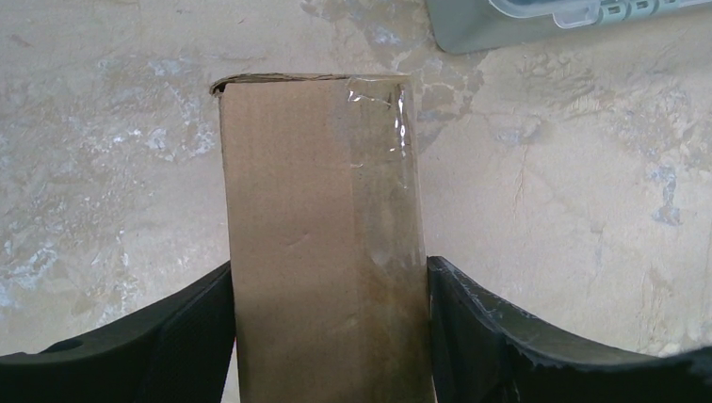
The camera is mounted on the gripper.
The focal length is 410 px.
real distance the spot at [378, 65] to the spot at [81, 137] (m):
0.22
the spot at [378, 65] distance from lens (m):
0.32
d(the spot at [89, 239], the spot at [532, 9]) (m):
0.32
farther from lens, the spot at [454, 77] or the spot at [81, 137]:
spot at [454, 77]
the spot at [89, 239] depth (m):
0.28
